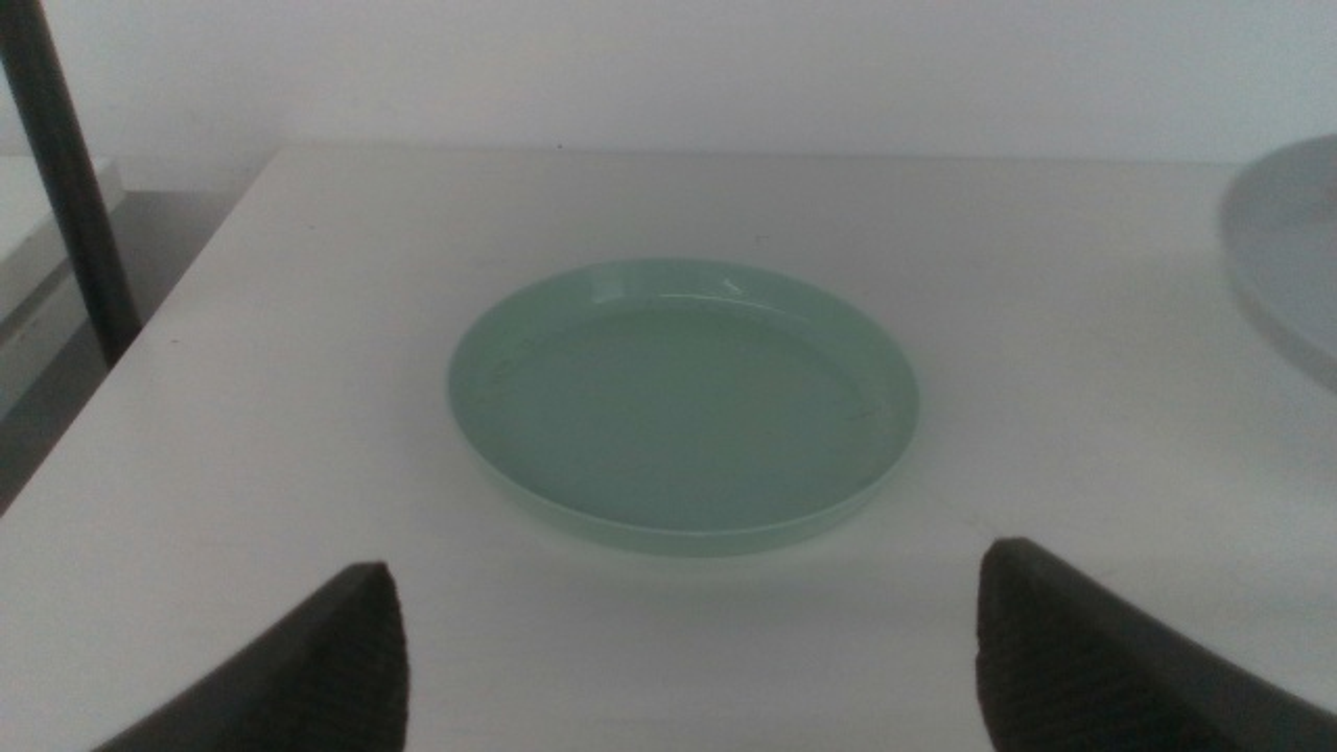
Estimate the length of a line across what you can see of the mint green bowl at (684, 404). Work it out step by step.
True size ≈ 17.8 cm
Edge pixels: (450, 407), (916, 407)
Size in the image = 916 - 450 = 466 px
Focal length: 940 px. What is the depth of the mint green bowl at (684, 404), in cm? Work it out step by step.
Distance from the camera = focal length * true size / size in the image = 940 * 17.8 / 466 = 35.9 cm
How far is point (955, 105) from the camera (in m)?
0.597
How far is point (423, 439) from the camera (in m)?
0.359
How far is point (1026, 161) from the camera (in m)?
0.621
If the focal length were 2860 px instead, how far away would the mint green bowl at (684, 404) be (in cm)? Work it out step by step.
Distance from the camera = focal length * true size / size in the image = 2860 * 17.8 / 466 = 109.2 cm
